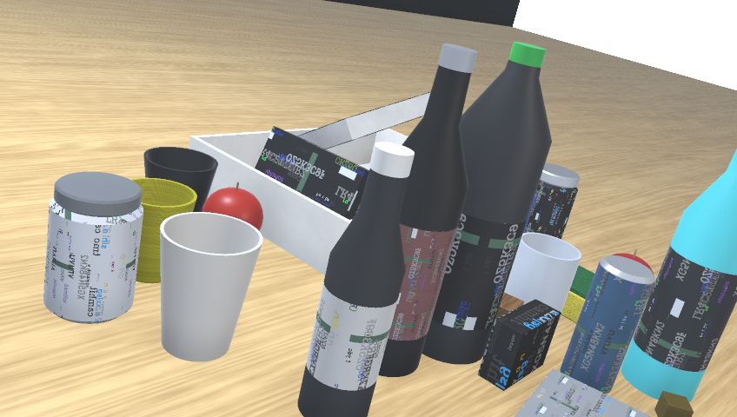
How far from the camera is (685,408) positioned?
0.668 metres

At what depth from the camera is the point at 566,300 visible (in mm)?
849

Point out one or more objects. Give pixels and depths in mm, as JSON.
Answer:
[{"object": "box", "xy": [518, 343], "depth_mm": 654}, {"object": "mug", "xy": [543, 270], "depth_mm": 785}]

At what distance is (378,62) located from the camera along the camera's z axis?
2429mm

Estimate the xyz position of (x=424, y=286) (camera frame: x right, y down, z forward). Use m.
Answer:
(0.050, 0.069, 0.623)

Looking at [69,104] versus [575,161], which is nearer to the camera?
[69,104]

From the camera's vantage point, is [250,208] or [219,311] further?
[250,208]

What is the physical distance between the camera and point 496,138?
0.619 meters

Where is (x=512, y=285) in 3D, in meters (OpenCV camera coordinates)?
(0.167, 0.089, 0.814)

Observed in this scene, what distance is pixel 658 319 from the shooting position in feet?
2.324

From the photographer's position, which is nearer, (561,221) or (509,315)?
(509,315)

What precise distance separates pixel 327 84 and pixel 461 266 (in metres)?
1.280

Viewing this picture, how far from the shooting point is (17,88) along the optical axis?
48.83 inches

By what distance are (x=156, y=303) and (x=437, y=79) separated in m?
0.345

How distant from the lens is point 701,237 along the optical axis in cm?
66.9

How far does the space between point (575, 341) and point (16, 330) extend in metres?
0.515

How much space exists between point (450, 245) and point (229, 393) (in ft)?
0.748

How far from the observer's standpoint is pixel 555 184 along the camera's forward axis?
0.955 meters
